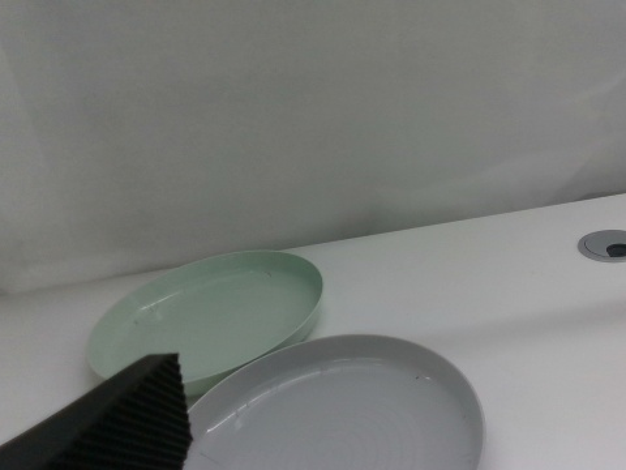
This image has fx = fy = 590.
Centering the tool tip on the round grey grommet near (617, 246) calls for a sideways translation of 18.6 cm right.
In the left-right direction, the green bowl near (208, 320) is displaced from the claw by 17.0 cm left.
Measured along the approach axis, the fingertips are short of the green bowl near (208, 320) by 34.9 cm.
